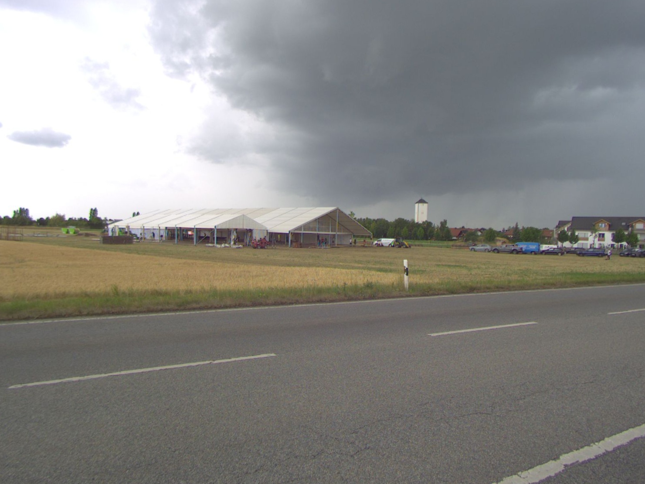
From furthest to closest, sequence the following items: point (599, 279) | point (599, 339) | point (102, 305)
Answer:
point (599, 279) > point (102, 305) > point (599, 339)

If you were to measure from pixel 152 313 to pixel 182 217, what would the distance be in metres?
70.0

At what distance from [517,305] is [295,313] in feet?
18.3

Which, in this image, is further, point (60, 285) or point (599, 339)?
point (60, 285)

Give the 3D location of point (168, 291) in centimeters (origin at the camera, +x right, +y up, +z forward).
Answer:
(-384, -119, 1040)

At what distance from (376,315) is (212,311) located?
3340 mm

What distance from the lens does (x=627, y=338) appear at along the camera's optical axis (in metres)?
7.45

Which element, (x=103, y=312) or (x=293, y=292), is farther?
(x=293, y=292)

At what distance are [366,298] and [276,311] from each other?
316 centimetres

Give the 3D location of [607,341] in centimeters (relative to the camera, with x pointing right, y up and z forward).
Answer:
(448, -150, 717)

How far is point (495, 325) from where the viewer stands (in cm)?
813

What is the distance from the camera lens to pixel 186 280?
14.2 metres

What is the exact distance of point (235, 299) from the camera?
10003 mm

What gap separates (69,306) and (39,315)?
638 mm

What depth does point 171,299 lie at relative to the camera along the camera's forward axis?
30.9 ft

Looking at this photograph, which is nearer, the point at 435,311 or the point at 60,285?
the point at 435,311

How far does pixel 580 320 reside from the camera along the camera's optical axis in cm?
917

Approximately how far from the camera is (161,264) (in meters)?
21.5

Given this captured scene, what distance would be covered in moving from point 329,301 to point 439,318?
2.80 metres

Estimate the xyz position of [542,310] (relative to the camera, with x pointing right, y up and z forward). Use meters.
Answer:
(4.95, -1.49, 10.15)

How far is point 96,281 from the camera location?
1244 centimetres

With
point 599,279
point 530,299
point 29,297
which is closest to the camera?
point 29,297

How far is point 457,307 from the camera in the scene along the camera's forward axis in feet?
33.9
